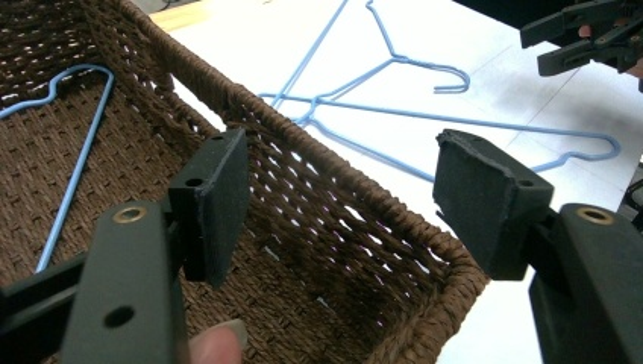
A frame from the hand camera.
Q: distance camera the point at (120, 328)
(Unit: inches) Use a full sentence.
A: In this image, the depth of the point at (120, 328) is roughly 1.9 inches.
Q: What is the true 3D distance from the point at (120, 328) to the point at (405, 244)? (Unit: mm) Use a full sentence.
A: The vector from the point at (120, 328) to the point at (405, 244) has a length of 108 millimeters.
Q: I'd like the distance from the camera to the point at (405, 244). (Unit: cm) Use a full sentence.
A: The z-distance from the camera to the point at (405, 244) is 13.5 centimeters.
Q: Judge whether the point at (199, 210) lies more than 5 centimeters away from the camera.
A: yes
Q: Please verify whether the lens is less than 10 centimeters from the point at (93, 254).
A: yes
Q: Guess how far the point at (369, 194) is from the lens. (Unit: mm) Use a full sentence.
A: In camera coordinates, the point at (369, 194) has a depth of 136 millimeters.
